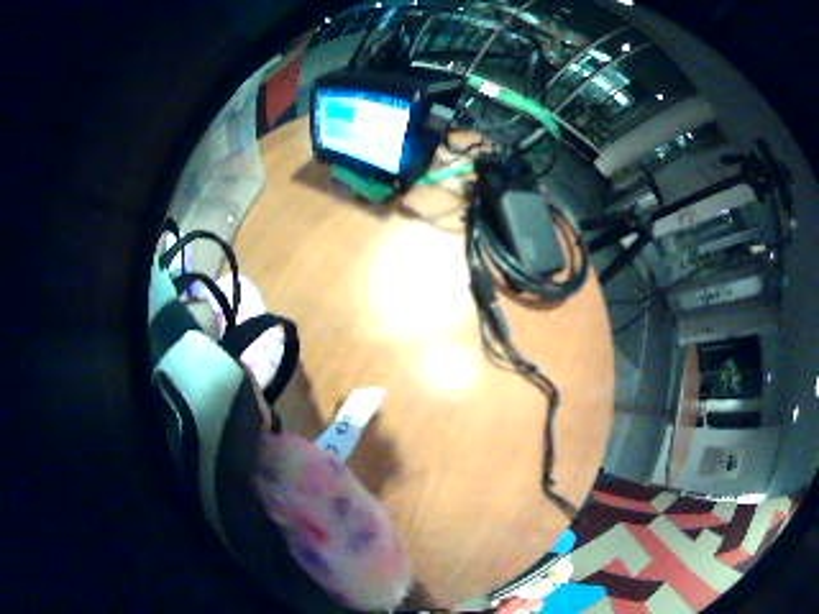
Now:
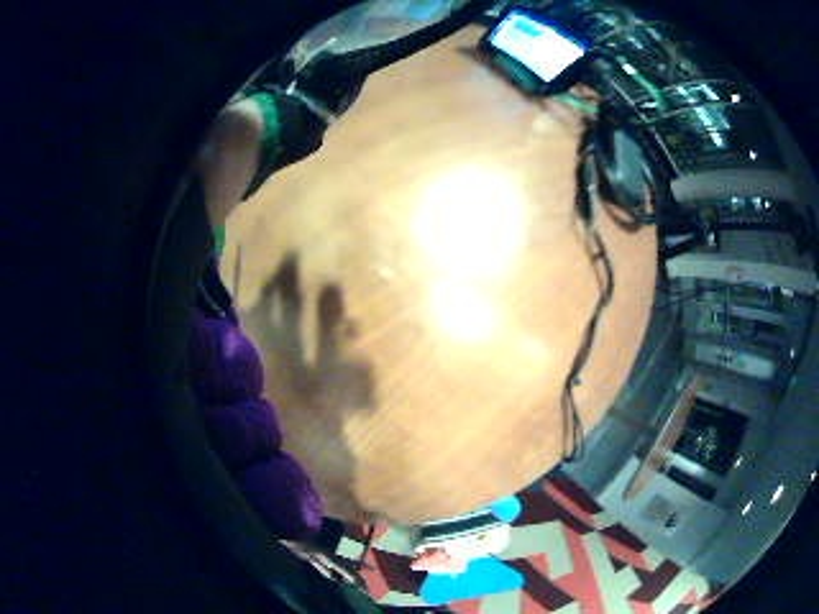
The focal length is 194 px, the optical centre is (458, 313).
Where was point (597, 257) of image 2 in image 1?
[529, 372]
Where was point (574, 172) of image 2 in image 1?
[470, 289]
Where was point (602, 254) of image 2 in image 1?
[533, 369]
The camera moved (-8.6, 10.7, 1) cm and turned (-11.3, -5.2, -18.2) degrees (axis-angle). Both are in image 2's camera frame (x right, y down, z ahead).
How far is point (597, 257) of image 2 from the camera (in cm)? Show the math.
Same point in image 1: (529, 372)
Lens distortion: too large to triangulate
Depth by eye ≈ 18.3 cm
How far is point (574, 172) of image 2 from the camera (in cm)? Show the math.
Same point in image 1: (470, 289)
Lens distortion: too large to triangulate
Depth by eye ≈ 16.3 cm
